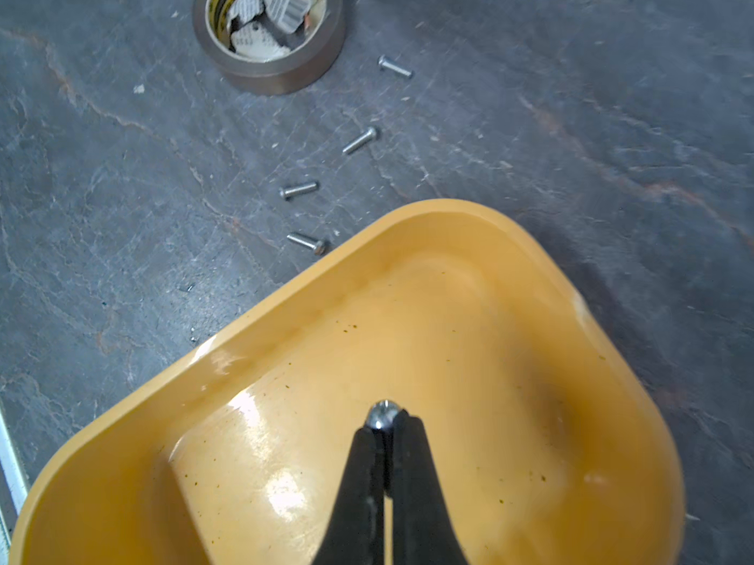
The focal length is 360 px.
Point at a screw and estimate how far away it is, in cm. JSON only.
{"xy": [370, 133], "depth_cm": 23.3}
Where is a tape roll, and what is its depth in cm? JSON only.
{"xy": [281, 75], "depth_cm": 23.0}
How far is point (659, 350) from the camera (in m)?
0.206
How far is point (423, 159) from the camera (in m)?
0.234
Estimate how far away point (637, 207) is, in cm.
22.1
